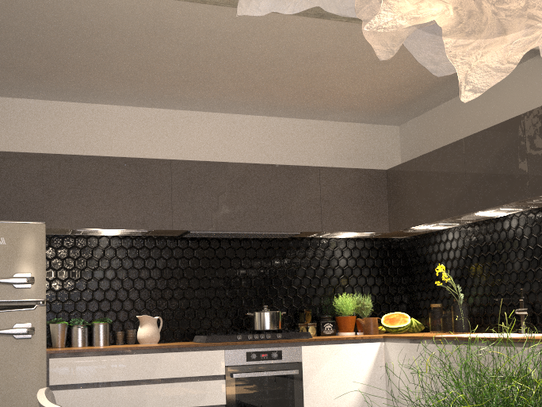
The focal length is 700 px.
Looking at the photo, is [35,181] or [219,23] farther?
[35,181]

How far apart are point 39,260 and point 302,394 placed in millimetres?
2063

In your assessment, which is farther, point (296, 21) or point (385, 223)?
point (385, 223)

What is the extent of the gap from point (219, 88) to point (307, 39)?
1.04 m

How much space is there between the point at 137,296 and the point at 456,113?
2.86 metres

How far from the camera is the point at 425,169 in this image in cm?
533

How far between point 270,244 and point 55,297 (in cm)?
175

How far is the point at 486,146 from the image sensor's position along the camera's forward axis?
15.3 ft

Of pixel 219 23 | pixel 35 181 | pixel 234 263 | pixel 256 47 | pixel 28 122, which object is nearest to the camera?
pixel 219 23

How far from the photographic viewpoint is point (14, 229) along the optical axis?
4.39m

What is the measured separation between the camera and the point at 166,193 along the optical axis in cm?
515

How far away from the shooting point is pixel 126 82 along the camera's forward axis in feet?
16.3

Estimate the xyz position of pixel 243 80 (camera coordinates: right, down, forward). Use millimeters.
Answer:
(-194, -865, 5040)

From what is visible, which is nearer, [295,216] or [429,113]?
[295,216]

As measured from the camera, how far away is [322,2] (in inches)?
66.2

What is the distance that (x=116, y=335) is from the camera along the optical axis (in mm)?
5102

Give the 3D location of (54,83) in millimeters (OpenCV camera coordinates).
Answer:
(-1514, -832, 4953)

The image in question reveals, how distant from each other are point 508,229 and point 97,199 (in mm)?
2893

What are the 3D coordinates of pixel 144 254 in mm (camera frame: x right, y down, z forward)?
(-970, 390, 5356)

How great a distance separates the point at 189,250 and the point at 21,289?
1480 millimetres

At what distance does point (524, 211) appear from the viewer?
4796 mm

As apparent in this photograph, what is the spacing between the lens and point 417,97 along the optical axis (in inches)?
219

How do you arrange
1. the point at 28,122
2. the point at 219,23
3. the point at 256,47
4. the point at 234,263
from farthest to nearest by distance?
the point at 234,263, the point at 28,122, the point at 256,47, the point at 219,23
